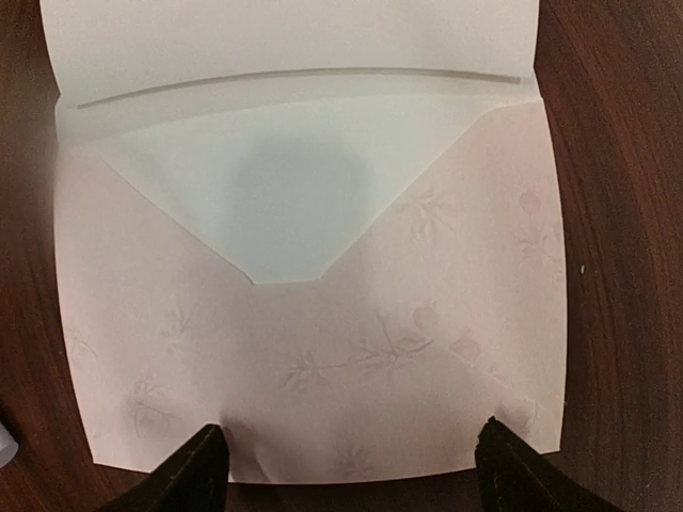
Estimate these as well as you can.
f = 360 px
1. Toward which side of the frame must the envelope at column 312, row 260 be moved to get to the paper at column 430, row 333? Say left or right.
Right
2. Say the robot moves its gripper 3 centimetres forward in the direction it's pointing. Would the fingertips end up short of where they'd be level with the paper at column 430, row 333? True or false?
False
